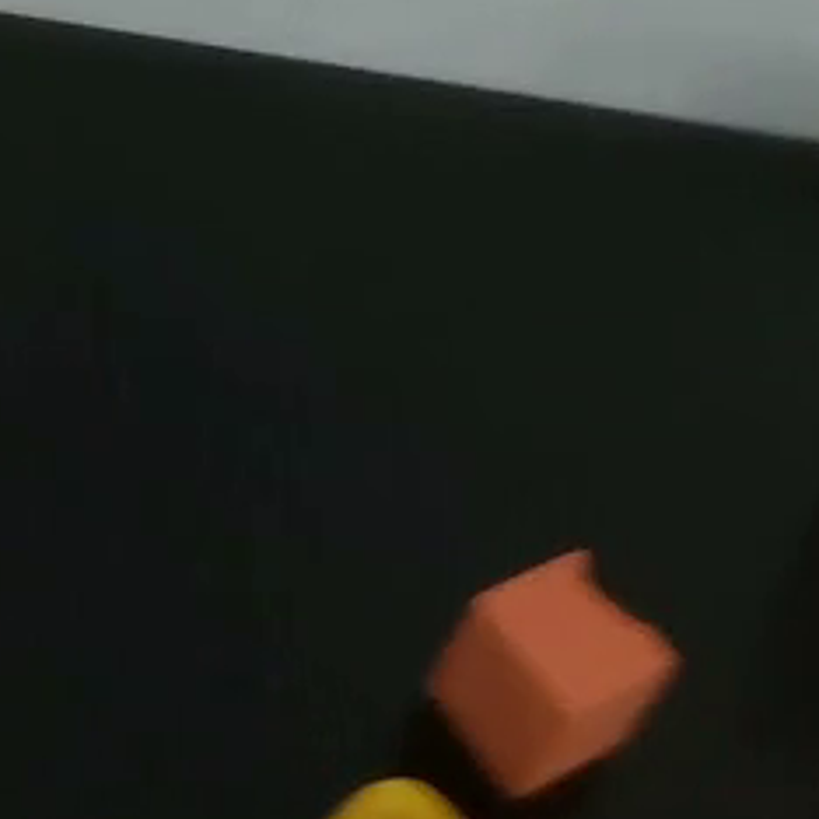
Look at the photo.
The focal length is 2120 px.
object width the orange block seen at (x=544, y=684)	5.2 centimeters.
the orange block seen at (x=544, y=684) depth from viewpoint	50.6 centimeters.
